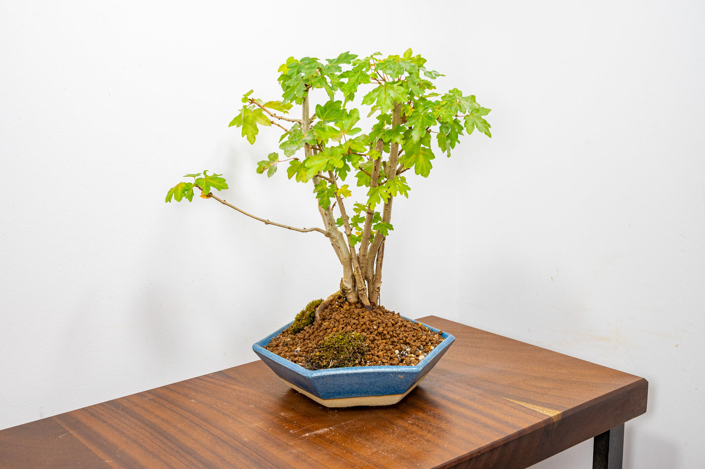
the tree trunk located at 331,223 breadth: 1.4 cm
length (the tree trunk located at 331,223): 25.8 cm
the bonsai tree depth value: 70.6 cm
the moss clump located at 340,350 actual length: 6.3 cm
